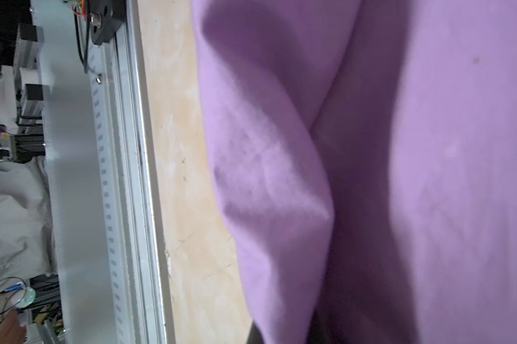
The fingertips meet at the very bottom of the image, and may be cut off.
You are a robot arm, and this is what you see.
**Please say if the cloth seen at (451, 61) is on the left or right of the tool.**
right

